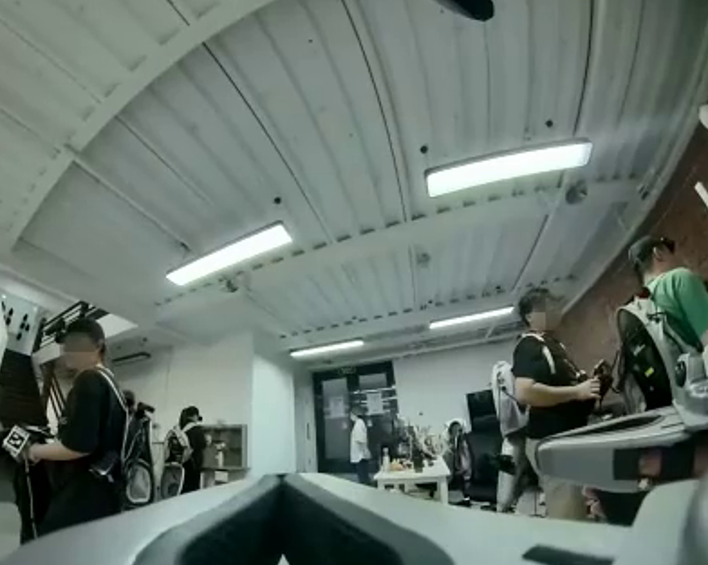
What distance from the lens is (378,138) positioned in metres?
2.010

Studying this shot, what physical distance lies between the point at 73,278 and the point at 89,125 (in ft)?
6.931

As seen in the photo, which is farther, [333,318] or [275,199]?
[333,318]

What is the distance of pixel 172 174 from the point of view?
1.790m

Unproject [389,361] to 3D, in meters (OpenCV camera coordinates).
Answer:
(0.788, 1.655, 5.755)

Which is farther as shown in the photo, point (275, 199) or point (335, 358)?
point (335, 358)

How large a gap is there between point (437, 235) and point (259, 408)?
11.431 feet

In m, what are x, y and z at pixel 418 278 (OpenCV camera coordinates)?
(0.877, -0.059, 3.894)

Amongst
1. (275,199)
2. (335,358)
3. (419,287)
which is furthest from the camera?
(335,358)

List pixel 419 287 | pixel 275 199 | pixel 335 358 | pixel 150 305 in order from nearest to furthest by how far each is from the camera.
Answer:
1. pixel 275 199
2. pixel 150 305
3. pixel 419 287
4. pixel 335 358

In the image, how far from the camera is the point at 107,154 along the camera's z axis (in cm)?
144.8

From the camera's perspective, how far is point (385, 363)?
18.664 feet

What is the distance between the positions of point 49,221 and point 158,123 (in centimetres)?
154.8

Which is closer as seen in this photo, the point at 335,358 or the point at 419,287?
the point at 419,287

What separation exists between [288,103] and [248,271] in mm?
1867

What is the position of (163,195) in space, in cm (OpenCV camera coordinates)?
(-150.4, -79.8, 191.1)

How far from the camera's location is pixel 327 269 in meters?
3.354

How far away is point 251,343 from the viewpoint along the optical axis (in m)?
4.175

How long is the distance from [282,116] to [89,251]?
7.799ft

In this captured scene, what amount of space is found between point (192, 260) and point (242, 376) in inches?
100.93

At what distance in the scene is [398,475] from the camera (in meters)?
2.007

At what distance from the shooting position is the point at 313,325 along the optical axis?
4.717 metres

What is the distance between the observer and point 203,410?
3.646m
